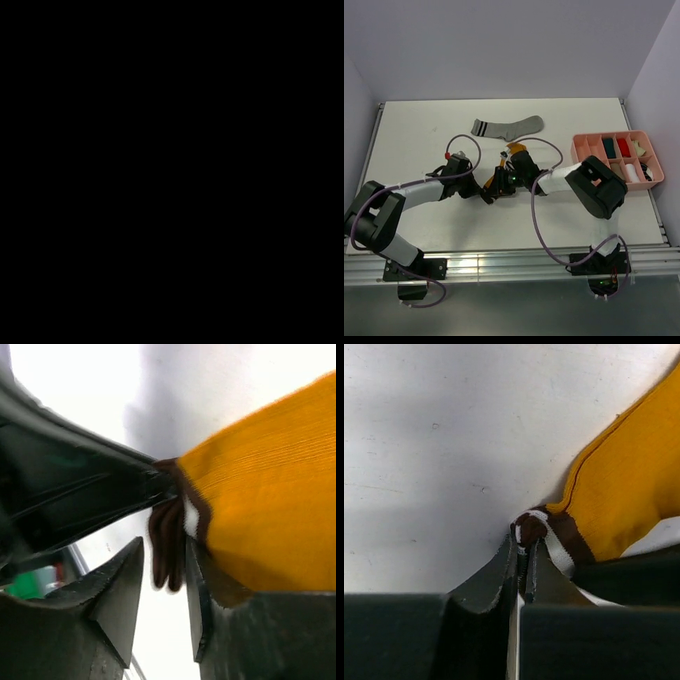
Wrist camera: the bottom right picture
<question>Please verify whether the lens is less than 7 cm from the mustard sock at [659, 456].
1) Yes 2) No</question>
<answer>2) No</answer>
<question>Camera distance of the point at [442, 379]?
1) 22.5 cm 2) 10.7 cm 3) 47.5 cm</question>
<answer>2) 10.7 cm</answer>
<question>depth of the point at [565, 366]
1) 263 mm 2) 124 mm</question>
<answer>2) 124 mm</answer>
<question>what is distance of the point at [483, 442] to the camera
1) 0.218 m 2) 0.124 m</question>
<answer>2) 0.124 m</answer>
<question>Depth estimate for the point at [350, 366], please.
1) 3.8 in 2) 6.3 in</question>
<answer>1) 3.8 in</answer>
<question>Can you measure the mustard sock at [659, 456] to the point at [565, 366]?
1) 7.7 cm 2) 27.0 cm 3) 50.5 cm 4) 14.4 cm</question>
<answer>1) 7.7 cm</answer>
